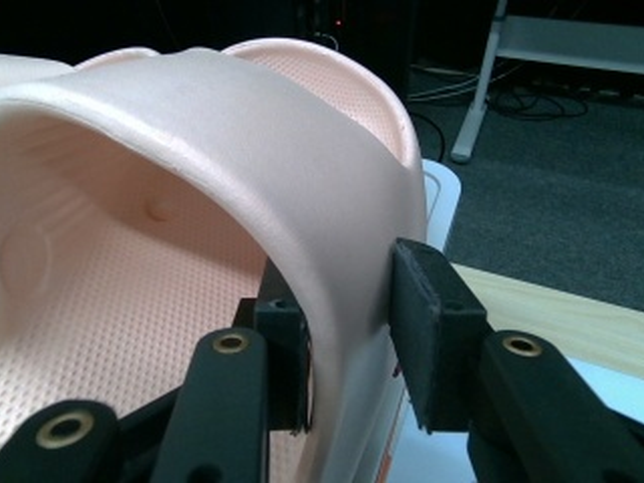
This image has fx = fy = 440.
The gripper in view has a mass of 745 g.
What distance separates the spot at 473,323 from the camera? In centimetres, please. 7.4 centimeters
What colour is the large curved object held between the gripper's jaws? Pale pink
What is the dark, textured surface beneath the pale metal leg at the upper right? A carpeted floor
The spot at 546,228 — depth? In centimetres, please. 139.0 centimeters
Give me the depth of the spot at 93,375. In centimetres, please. 14.3 centimeters
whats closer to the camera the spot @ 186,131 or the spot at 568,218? The spot @ 186,131
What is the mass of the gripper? The gripper has a mass of 745 g.
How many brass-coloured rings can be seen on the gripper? Three
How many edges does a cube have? Twelve
